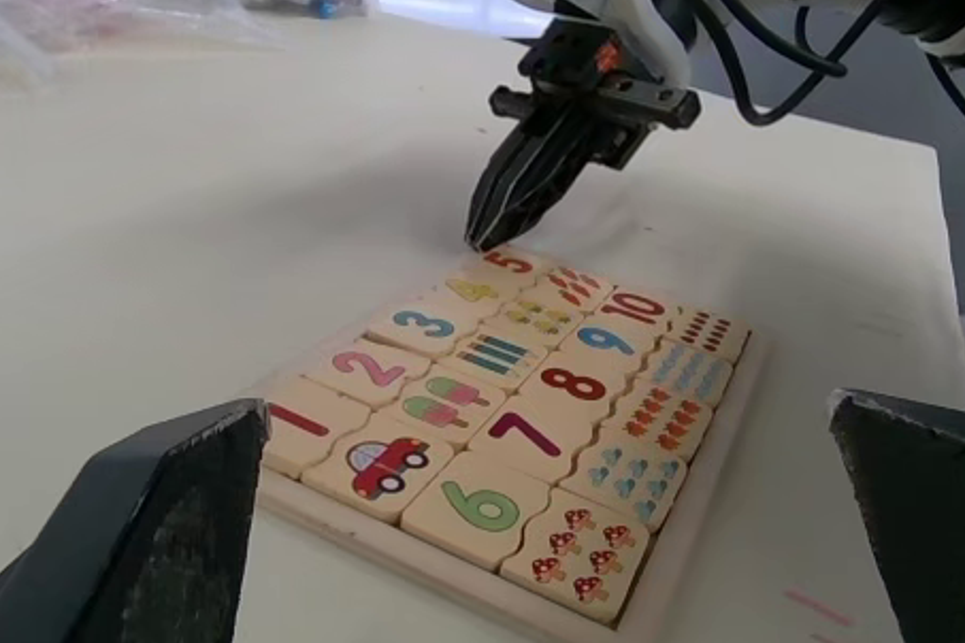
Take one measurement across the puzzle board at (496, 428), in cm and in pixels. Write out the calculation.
True size ~ 12.5 cm
Edge pixels: (306, 358), (706, 507)
Size in pixels = sqrt((706 - 306)**2 + (507 - 358)**2) = 427 px
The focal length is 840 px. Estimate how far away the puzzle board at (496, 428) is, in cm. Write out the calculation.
Distance from the camera = focal length * true size / size in pixels = 840 * 12.5 / 427 = 24.6 cm
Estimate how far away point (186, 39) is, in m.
0.619
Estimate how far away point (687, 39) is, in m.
0.354
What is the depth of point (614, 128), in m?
0.362
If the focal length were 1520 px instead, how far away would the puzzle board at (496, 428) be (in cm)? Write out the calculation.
Distance from the camera = focal length * true size / size in pixels = 1520 * 12.5 / 427 = 44.5 cm
